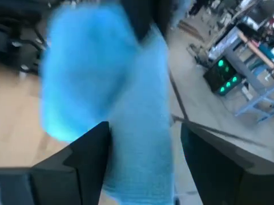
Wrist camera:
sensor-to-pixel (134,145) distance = 0.3 feet.
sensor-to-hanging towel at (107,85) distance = 0.4 feet.
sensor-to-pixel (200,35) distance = 16.2 feet.
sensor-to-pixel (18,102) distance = 1.0 feet.
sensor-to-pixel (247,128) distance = 9.3 feet.
